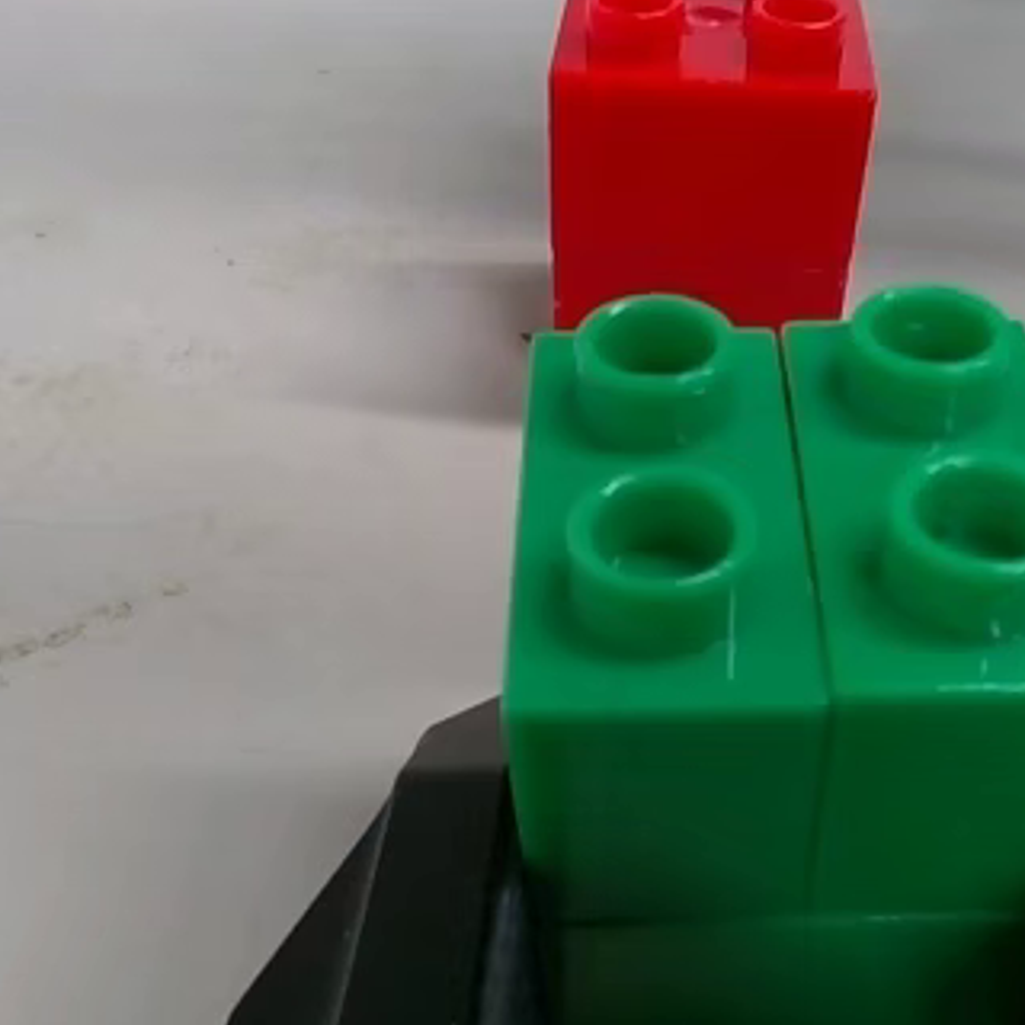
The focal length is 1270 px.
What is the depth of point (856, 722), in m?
0.065
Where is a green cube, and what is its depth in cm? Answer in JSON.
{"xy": [821, 619], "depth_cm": 6.8}
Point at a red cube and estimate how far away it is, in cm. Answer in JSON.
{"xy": [709, 126], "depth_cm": 11.7}
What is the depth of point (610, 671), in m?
0.067
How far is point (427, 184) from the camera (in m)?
0.181
